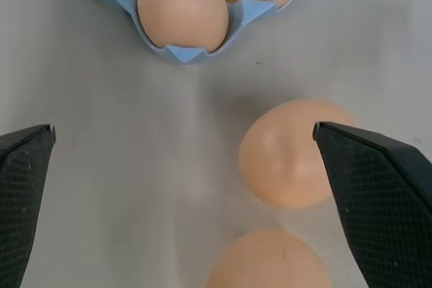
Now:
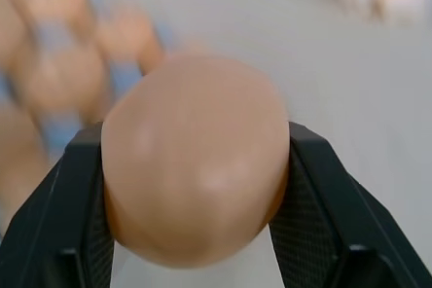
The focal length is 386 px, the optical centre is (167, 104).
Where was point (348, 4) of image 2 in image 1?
out of view
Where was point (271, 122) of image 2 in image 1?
moved
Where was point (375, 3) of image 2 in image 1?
out of view
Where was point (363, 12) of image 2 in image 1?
out of view
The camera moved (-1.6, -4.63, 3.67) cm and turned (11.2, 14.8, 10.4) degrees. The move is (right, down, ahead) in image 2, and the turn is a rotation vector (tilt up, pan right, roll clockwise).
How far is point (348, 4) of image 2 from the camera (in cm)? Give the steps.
Match in image 1: out of view, so can't triangulate
Depth: about 37.7 cm
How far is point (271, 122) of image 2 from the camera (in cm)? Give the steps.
Match in image 1: it moved, so can't triangulate
Depth: about 7.6 cm
